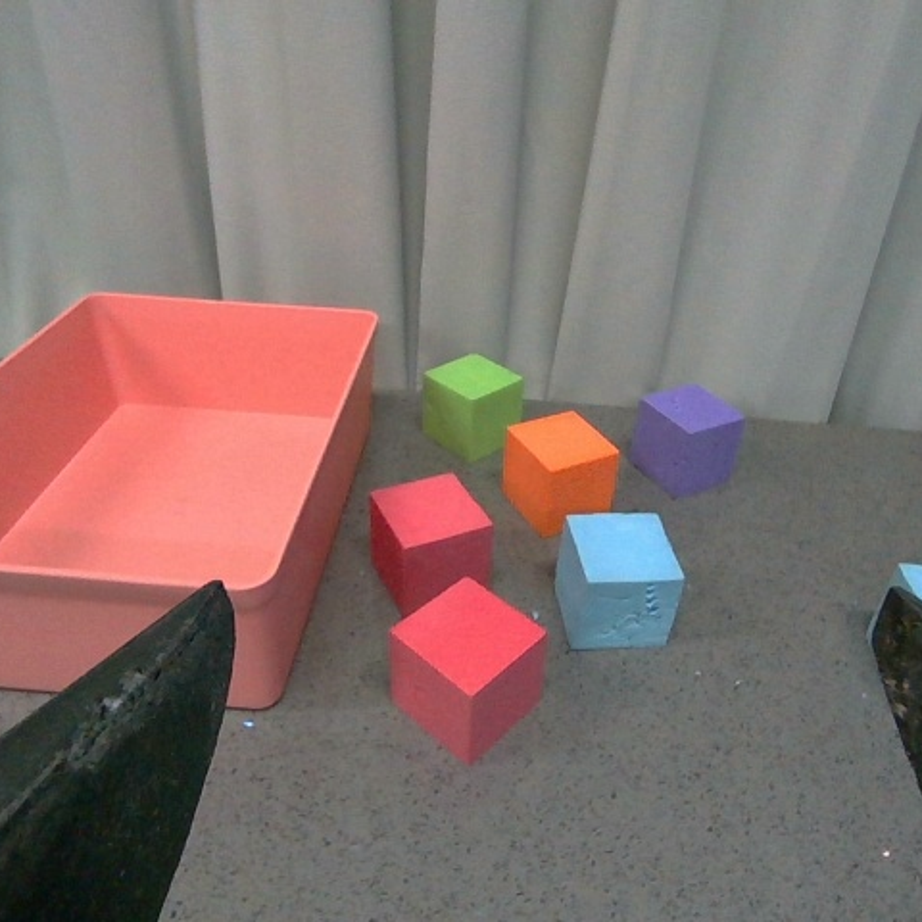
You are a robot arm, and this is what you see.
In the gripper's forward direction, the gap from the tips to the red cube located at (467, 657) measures 20 cm.
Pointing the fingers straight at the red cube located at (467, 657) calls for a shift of 1 cm left and 20 cm down.
